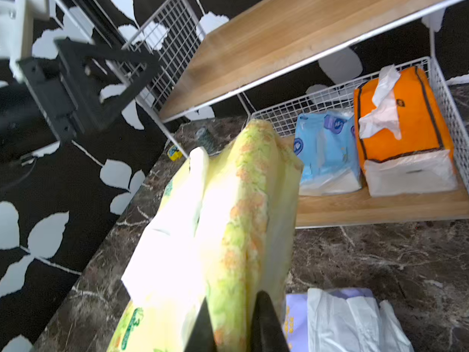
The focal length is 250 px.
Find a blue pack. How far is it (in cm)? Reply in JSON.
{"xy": [326, 148], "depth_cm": 37.8}
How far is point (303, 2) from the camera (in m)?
0.256
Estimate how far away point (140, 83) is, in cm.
21.0
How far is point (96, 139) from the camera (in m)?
0.678
